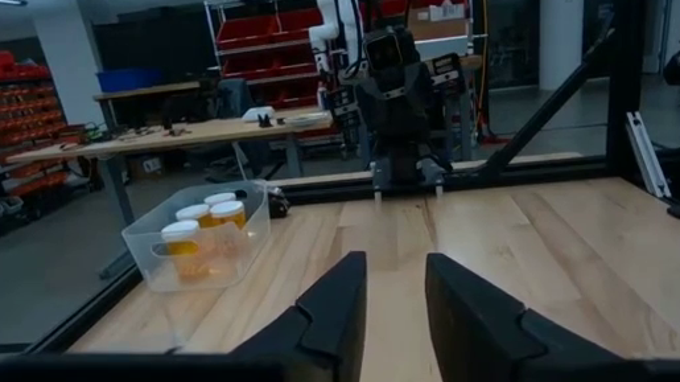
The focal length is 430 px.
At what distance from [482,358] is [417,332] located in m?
0.34

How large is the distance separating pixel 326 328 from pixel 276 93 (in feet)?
14.08

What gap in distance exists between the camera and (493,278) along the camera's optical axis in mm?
457

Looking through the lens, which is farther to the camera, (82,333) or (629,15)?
(629,15)

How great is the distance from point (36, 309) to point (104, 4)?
155.19 inches

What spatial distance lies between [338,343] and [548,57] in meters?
5.45

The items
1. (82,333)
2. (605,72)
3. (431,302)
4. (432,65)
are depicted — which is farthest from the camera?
(605,72)

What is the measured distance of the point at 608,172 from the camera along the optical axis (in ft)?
2.27

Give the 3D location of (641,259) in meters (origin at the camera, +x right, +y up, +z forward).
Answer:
(0.334, -0.076, 0.450)

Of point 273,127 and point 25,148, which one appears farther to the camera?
point 25,148

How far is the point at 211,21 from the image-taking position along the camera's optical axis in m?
4.58

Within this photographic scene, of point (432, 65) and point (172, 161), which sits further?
point (172, 161)

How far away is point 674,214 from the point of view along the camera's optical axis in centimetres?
53.3

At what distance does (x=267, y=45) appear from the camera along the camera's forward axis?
13.539 ft

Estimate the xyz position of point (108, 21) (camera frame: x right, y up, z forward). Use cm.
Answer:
(-264.9, 194.2, 509.4)

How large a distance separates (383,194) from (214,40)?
13.326 feet

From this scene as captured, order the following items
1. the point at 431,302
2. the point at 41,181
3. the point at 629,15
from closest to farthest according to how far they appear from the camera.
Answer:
1. the point at 431,302
2. the point at 629,15
3. the point at 41,181

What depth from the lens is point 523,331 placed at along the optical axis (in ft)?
0.21

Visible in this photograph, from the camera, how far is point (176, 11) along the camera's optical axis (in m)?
4.76

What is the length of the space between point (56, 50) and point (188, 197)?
5.68 metres

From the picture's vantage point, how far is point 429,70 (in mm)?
568

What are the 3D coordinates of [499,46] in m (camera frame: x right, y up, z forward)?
(1.843, 1.656, 4.846)

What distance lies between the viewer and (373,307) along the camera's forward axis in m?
0.44
